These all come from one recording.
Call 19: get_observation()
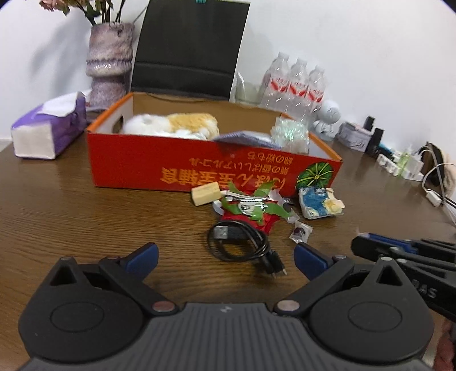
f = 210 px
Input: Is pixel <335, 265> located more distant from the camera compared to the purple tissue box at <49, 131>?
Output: No.
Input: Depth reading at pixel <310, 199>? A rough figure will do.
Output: 270 mm.
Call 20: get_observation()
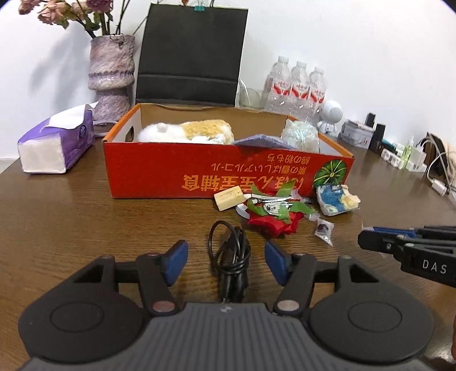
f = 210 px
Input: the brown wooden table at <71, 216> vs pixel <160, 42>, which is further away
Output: Pixel <160, 42>.
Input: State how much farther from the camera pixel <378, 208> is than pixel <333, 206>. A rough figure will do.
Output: 47 mm.
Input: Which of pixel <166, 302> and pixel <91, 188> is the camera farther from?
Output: Pixel <91, 188>.
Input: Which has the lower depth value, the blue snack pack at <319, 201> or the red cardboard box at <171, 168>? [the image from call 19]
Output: The red cardboard box.
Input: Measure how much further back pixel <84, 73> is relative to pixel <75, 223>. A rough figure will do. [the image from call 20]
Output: 299 mm.
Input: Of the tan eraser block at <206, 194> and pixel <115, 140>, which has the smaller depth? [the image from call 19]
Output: Pixel <115, 140>.
